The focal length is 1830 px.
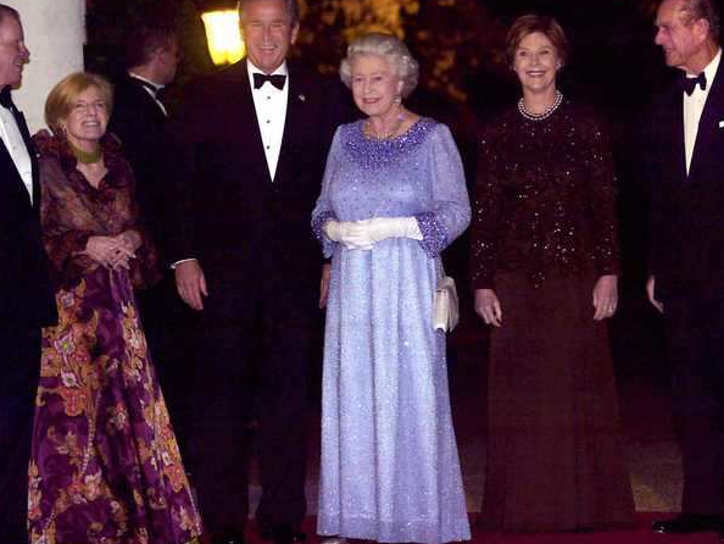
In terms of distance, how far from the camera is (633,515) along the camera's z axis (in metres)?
6.83

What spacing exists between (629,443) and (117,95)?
11.0 ft

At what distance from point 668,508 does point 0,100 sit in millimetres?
3163

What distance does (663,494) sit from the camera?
7.80 m

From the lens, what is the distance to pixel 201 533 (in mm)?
6719

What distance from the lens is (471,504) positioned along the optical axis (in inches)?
302

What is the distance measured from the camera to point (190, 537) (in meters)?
6.64

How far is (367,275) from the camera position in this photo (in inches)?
263

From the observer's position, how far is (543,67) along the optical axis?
6.73m

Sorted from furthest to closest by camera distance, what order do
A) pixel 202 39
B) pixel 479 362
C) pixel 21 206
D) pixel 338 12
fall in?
pixel 338 12 → pixel 479 362 → pixel 202 39 → pixel 21 206

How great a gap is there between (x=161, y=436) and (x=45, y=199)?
95 centimetres

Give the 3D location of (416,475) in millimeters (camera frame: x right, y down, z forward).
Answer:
(196, 733, 6623)

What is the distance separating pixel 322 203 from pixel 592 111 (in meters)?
1.07

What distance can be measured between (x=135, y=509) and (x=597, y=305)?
1850mm

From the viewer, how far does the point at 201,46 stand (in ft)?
32.1

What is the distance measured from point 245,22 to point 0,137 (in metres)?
1.03

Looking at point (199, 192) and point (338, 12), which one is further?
point (338, 12)

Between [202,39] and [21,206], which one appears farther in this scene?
[202,39]

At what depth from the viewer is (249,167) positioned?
6.75 m

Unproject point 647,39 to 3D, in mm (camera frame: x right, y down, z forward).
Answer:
(4704, -3822, 30176)

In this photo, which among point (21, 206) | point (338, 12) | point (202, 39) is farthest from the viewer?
point (338, 12)

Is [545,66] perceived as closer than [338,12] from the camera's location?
Yes

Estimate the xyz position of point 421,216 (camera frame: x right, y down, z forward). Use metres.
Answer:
(0.21, -0.20, 6.57)
